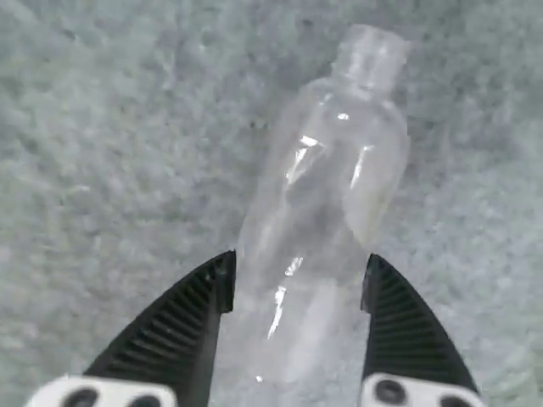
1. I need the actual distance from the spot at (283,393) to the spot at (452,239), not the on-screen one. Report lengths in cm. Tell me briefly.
Just about 10.4 cm.
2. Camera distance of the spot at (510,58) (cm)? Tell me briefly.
Roughly 13.4 cm from the viewpoint.
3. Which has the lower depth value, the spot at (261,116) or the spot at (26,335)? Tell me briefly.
The spot at (261,116), by the look of it.
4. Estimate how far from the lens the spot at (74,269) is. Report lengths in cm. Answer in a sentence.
I'd estimate 15.5 cm.
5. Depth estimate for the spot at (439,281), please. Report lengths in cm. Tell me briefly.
16.3 cm from the camera.
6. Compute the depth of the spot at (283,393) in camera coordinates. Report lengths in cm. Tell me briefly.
Roughly 18.0 cm from the viewpoint.
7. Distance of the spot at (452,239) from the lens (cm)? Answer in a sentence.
It's roughly 15.7 cm from the lens.
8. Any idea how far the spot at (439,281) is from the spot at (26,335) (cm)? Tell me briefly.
Somewhere around 17.8 cm.
